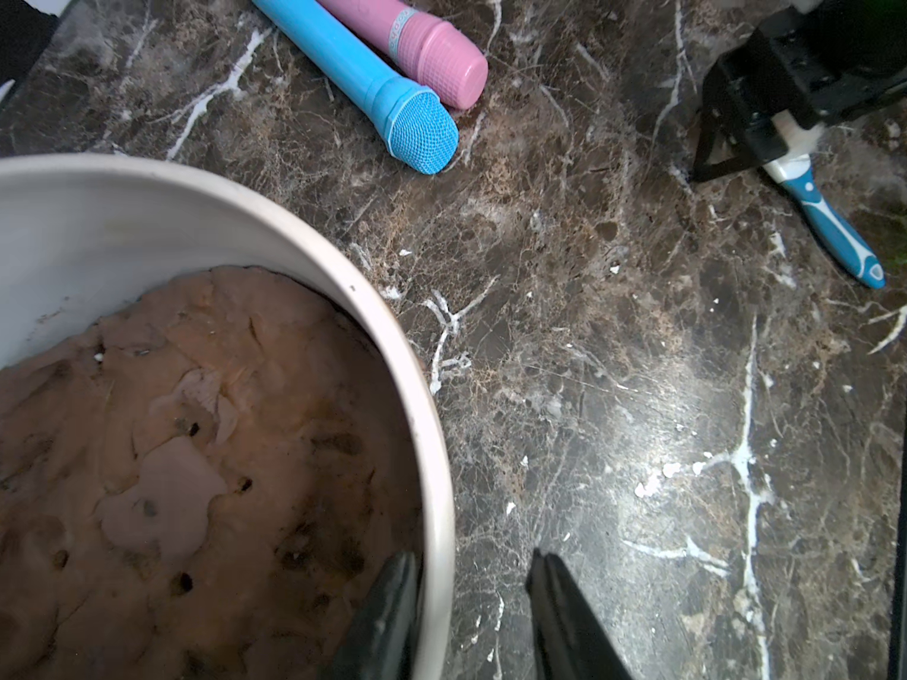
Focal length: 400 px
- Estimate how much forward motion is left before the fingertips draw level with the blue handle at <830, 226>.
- 25.0 cm.
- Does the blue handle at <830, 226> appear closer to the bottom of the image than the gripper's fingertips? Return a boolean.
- False.
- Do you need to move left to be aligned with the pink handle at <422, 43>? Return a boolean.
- True
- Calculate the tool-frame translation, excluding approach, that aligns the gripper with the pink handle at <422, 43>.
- Left: 3.7 cm / up: 14.0 cm.
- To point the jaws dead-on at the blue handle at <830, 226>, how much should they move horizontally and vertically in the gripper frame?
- Right: 27.4 cm / up: 2.6 cm.
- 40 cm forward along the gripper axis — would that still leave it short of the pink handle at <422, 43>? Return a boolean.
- False
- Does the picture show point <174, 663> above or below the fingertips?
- Below.
